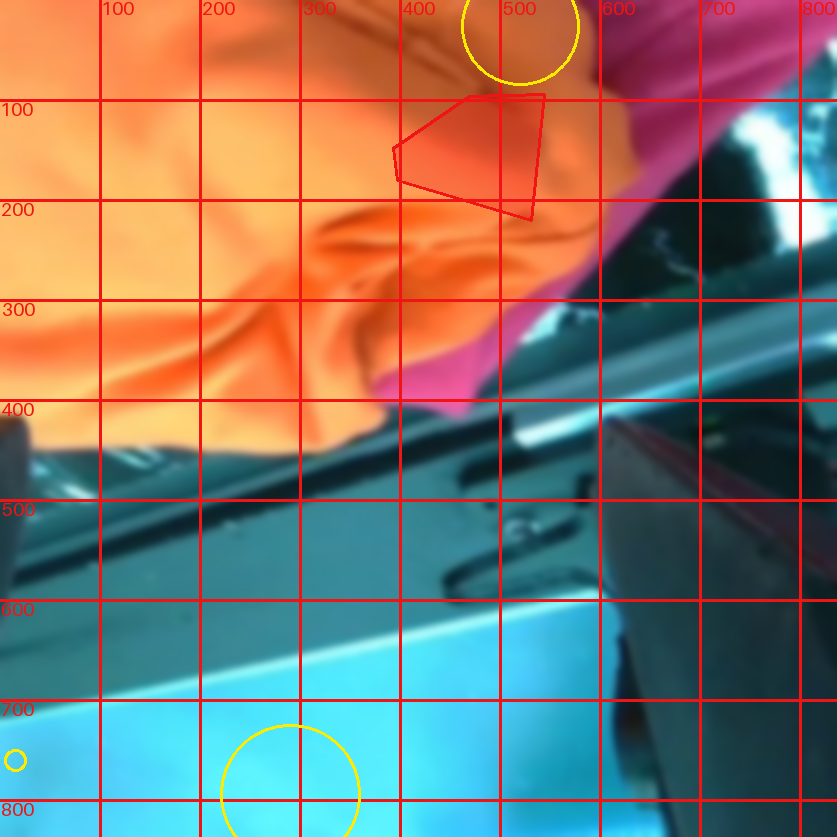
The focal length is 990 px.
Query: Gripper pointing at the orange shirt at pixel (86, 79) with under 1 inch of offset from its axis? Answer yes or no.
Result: No
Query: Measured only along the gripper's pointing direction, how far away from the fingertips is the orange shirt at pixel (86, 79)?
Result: ~3.2 inches
